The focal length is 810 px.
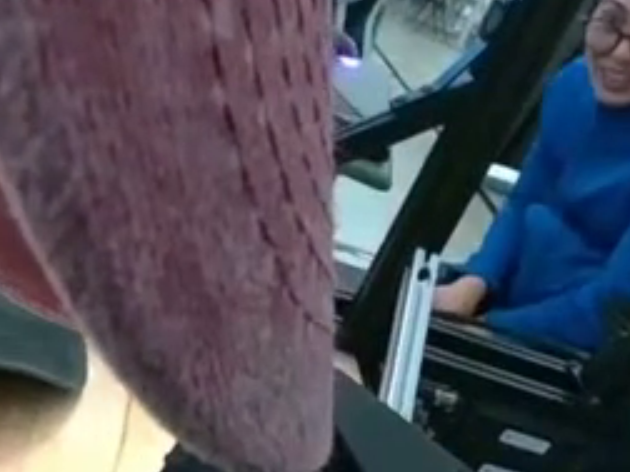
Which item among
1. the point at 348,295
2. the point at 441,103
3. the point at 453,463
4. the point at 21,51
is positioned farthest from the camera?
the point at 348,295

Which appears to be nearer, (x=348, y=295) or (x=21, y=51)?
(x=21, y=51)

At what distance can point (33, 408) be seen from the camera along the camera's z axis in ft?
1.48

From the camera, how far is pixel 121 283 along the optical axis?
62mm

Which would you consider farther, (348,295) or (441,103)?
(348,295)

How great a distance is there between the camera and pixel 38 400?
0.46 meters

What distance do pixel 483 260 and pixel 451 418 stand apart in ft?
2.46

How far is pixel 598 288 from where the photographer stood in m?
1.19

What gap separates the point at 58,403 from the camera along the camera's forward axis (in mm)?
465

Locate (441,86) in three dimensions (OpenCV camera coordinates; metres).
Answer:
(0.086, -0.104, 0.577)

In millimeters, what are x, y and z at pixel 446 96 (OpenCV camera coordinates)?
(89, -97, 577)

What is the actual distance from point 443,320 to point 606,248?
0.62 m

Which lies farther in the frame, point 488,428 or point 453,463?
point 488,428

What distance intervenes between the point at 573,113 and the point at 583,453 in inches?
28.30

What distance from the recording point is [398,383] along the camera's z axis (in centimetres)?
59.6

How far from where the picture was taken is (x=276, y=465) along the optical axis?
7.4 centimetres

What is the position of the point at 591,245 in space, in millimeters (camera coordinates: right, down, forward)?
(416, 16, 1279)

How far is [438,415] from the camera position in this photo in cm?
68.9

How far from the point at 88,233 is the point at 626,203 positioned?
125.7 cm

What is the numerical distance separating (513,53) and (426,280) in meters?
0.17

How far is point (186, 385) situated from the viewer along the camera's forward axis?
68mm

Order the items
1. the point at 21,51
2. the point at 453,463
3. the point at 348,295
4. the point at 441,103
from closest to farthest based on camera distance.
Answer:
the point at 21,51
the point at 453,463
the point at 441,103
the point at 348,295

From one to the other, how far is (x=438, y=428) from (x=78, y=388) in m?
0.34
